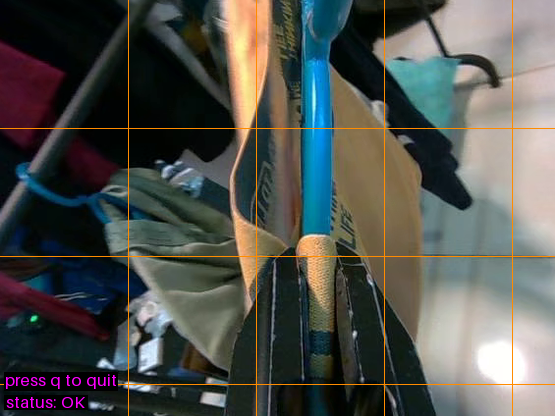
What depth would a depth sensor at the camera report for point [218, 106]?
Seen from the camera, point [218, 106] lies at a depth of 0.659 metres.
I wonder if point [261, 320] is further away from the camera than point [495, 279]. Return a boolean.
False
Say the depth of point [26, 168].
In camera coordinates, point [26, 168] has a depth of 0.322 metres.
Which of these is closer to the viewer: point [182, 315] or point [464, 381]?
Of point [182, 315] and point [464, 381], the lower depth value goes to point [182, 315].
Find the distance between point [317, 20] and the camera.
Measured from the camera, point [317, 20] is 0.125 metres away.
